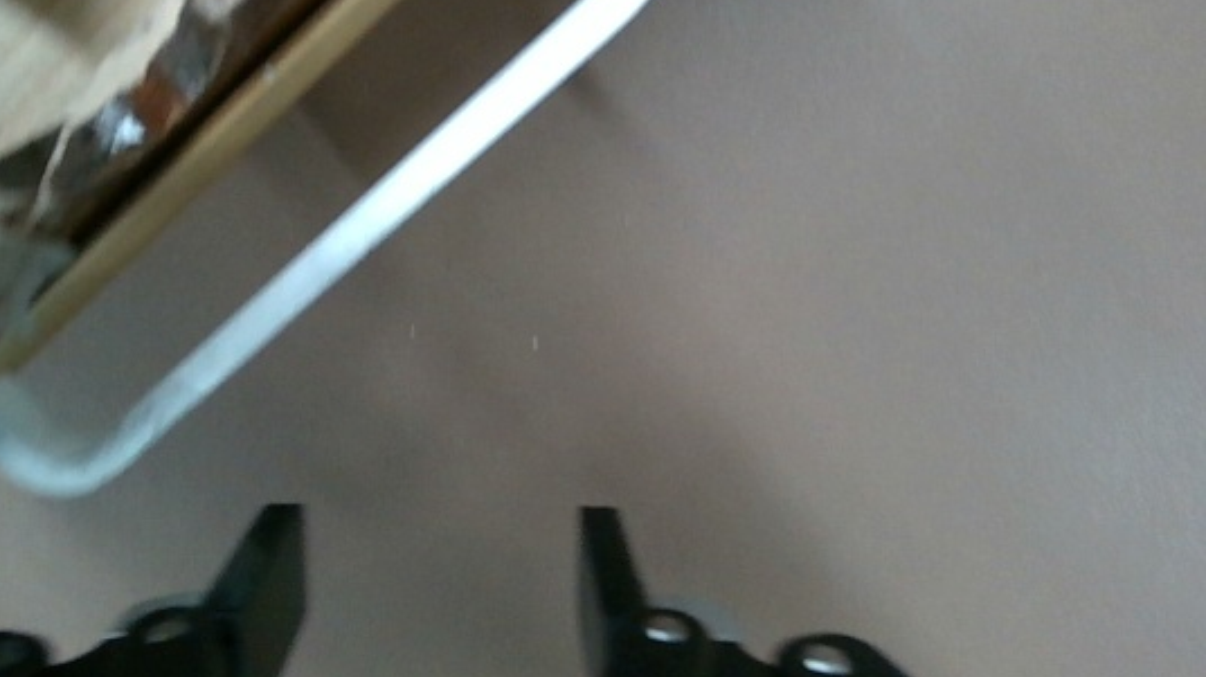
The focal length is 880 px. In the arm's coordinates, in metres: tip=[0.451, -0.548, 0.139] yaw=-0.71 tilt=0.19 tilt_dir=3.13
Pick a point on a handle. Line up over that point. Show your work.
Handle: at (48, 459)
Spot straight below the gripper: (524, 323)
Gap right in the image ~ -0.077 m
Gap up in the image ~ 0.017 m (as if seen from straight overhead; perspective puts the point's pixel below the landing spot)
Image right, in the arm's axes = (cos(yaw), sin(yaw)) = (cos(-0.71), sin(-0.71)) = (0.758, -0.652)
Image up, in the arm's axes = (-sin(yaw), cos(yaw)) = (0.652, 0.758)
Move = gap right * image right + gap up * image up = -0.077 * (0.758, -0.652) + 0.017 * (0.652, 0.758) = (-0.047, 0.063) m
Goal = tip + move = (0.451, -0.548) + (-0.047, 0.063) = (0.404, -0.485) m
Length of the move = sqrt((-0.047)**2 + 0.063**2) = 0.079 m
Lined up before the move (within 0.02 m)? 0.079 >= 0.02, so no
